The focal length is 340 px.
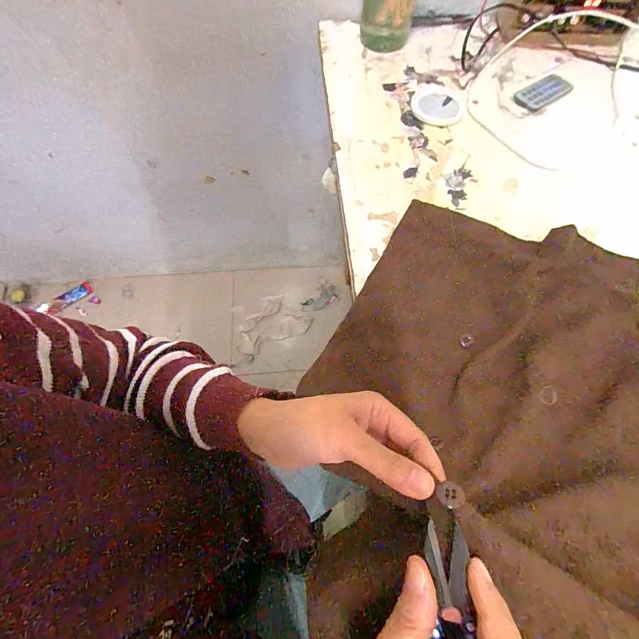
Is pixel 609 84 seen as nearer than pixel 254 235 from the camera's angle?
Yes

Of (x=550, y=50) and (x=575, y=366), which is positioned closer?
(x=575, y=366)

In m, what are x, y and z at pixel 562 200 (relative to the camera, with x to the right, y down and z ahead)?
(0.289, -0.144, 0.405)

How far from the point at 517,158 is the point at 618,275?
0.187m

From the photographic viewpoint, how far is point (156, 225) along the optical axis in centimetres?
100.1

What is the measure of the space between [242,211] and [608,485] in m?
0.978

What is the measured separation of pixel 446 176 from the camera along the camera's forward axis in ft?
1.395

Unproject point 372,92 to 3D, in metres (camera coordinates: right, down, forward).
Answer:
(0.075, -0.328, 0.477)

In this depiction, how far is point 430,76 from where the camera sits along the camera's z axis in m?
0.496

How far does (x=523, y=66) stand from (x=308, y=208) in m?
0.611

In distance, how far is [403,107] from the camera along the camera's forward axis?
471mm

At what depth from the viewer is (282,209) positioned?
1013mm

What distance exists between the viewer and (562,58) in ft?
1.691

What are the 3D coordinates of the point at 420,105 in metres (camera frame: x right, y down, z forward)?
(0.142, -0.305, 0.472)

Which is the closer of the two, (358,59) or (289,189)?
(358,59)

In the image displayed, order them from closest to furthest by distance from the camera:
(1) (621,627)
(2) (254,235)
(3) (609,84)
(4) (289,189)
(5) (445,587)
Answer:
(5) (445,587) → (1) (621,627) → (3) (609,84) → (4) (289,189) → (2) (254,235)

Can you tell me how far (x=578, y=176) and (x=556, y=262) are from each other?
154mm

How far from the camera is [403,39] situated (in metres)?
0.512

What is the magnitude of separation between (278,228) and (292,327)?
33.4cm

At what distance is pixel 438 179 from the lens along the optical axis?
0.424m

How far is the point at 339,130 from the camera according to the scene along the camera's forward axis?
45.4 centimetres

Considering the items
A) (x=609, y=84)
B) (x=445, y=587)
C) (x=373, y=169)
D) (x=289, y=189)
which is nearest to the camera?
(x=445, y=587)

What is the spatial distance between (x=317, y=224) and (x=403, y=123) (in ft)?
2.018
